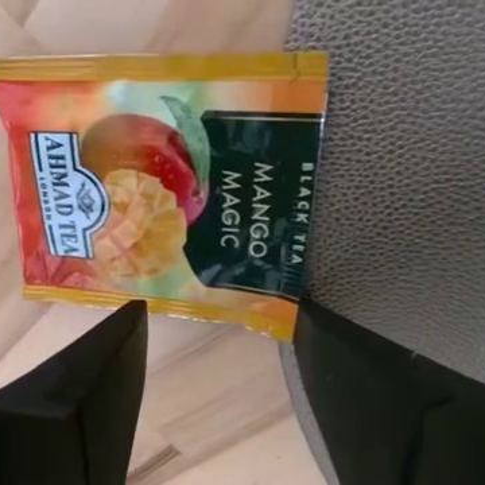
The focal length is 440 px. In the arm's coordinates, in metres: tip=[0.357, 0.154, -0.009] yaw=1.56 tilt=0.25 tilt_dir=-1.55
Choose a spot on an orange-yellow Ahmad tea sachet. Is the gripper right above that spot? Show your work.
Orange-yellow Ahmad tea sachet: pixel (167, 142)
Spot straight below the gripper: (224, 320)
Error right in the image: about -0.012 m
Error up in the image: about 0.044 m
Image right, in the arm's axes = (cos(yaw), sin(yaw)) = (cos(1.56), sin(1.56)) = (0.011, 1.000)
Image up, in the arm's axes = (-sin(yaw), cos(yaw)) = (-1.000, 0.011)
Move = error right * image right + error up * image up = -0.012 * (0.011, 1.000) + 0.044 * (-1.000, 0.011) = (-0.044, -0.012) m
Goal = tip + move = (0.357, 0.154) + (-0.044, -0.012) = (0.313, 0.142) m
Distance to move = sqrt((-0.044)^2 + (-0.012)^2) = 0.046 m
Lined up (within 0.02 m)? 0.046 >= 0.02, so no
